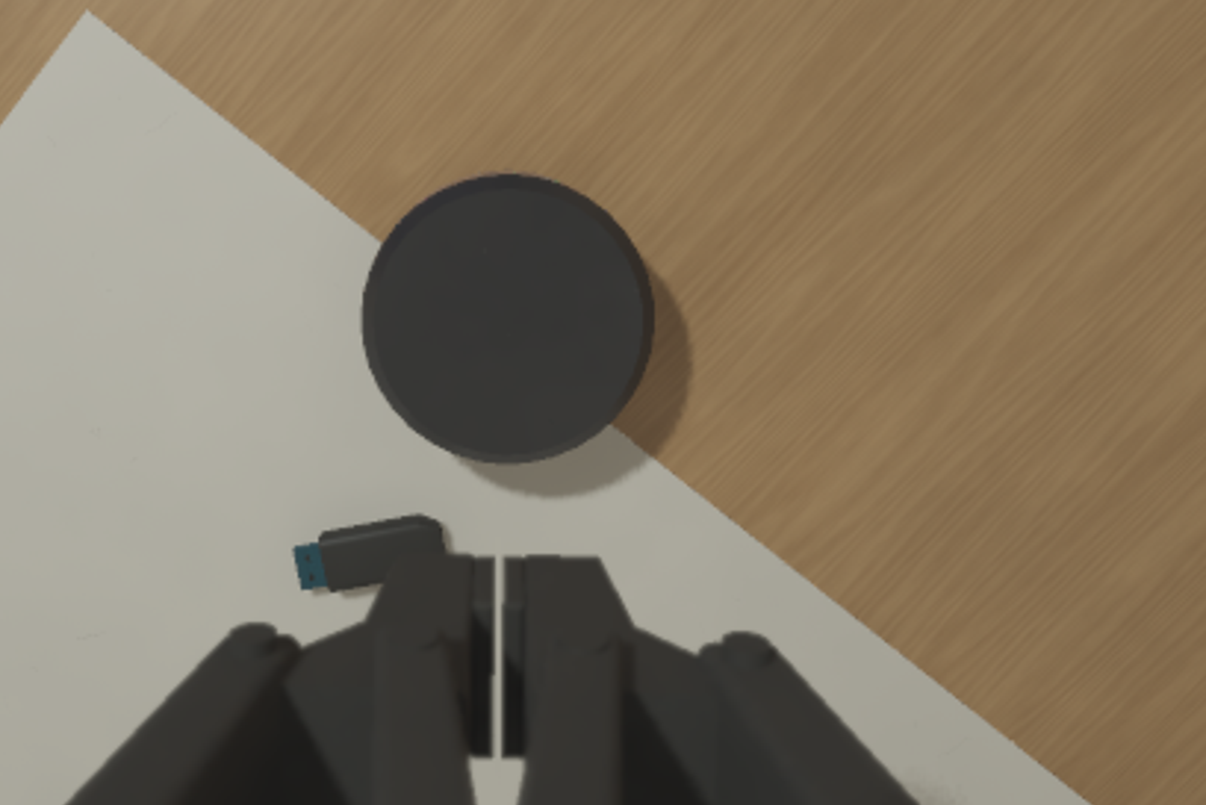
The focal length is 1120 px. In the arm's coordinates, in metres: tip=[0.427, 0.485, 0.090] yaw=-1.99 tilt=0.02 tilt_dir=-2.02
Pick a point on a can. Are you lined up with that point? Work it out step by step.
Can: at (508, 316)
Spot straight below the gripper: (490, 334)
Gap right in the picture: about 0.006 m
Gap up in the picture: about 0.005 m
Picture right, in the arm's axes = (cos(yaw), sin(yaw)) = (cos(-1.99), sin(-1.99)) = (-0.407, -0.913)
Picture up, in the arm's axes = (-sin(yaw), cos(yaw)) = (0.913, -0.407)
Move = gap right * picture right + gap up * picture up = 0.006 * (-0.407, -0.913) + 0.005 * (0.913, -0.407) = (0.002, -0.008) m
New position = tip + move = (0.427, 0.485) + (0.002, -0.008) = (0.429, 0.477) m
Length of the move = sqrt(0.002^2 + (-0.008)^2) = 0.008 m
Lined up (within 0.02 m)? 0.008 < 0.02, so yes
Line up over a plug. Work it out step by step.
Plug: at (364, 552)
Spot straight below the gripper: (490, 334)
Gap right in the picture: about -0.039 m
Gap up in the picture: about -0.075 m
Picture right, in the arm's axes = (cos(yaw), sin(yaw)) = (cos(-1.99), sin(-1.99)) = (-0.407, -0.913)
Picture up, in the arm's axes = (-sin(yaw), cos(yaw)) = (0.913, -0.407)
Move = gap right * picture right + gap up * picture up = -0.039 * (-0.407, -0.913) + (-0.075) * (0.913, -0.407) = (-0.053, 0.066) m
New position = tip + move = (0.427, 0.485) + (-0.053, 0.066) = (0.374, 0.551) m
Length of the move = sqrt((-0.053)^2 + 0.066^2) = 0.085 m
Lined up before the move (within 0.02 m)? 0.085 >= 0.02, so no
